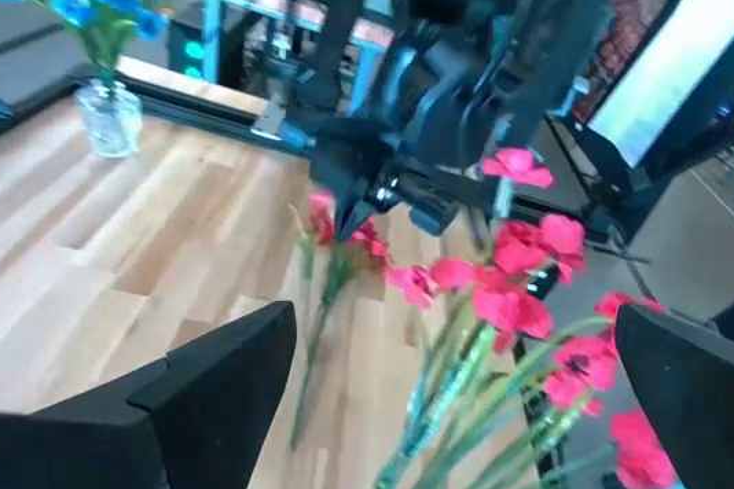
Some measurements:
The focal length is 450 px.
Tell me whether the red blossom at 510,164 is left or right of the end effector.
right
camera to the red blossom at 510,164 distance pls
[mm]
roughly 243 millimetres
